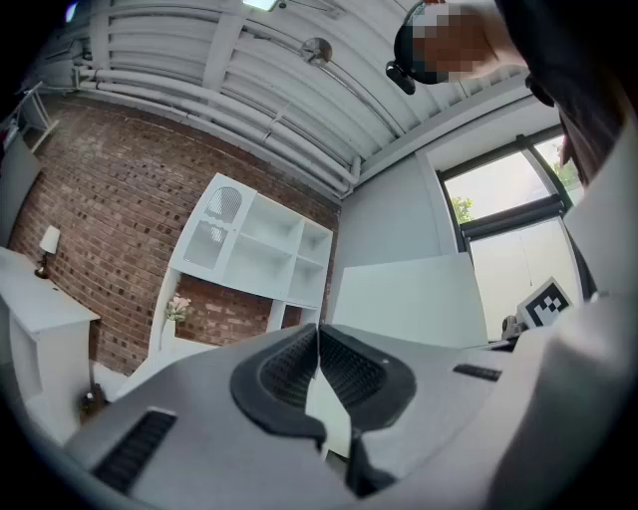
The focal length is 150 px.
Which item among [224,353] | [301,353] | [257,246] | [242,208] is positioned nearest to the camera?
[224,353]

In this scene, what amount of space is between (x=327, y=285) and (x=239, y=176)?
141.5cm

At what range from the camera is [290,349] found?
0.08m

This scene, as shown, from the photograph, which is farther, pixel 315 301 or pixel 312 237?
pixel 312 237

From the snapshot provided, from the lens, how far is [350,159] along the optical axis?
1688 millimetres

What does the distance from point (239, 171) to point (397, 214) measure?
60.45 inches

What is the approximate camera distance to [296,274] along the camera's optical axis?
4.245ft

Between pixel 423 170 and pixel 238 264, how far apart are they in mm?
1734

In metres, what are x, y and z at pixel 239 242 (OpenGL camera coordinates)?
(-0.567, 0.077, -1.004)

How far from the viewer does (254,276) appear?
109.0 cm

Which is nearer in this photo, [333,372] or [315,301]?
[333,372]

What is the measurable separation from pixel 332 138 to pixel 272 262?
150.8 cm

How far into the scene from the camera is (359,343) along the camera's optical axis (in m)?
0.08

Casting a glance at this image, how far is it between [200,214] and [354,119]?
1617 mm

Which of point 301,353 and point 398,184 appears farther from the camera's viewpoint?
point 398,184

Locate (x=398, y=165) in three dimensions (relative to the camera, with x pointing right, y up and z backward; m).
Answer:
(0.875, 0.968, -1.412)

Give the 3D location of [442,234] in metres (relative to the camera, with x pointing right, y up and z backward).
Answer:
(0.832, 0.126, -0.847)

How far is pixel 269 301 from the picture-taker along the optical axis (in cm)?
117.2

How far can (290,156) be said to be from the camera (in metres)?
1.30

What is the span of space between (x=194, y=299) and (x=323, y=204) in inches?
63.81

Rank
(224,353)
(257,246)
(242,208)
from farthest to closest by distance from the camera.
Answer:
(257,246), (242,208), (224,353)

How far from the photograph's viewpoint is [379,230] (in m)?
1.37

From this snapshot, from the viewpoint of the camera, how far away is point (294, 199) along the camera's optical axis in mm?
1563
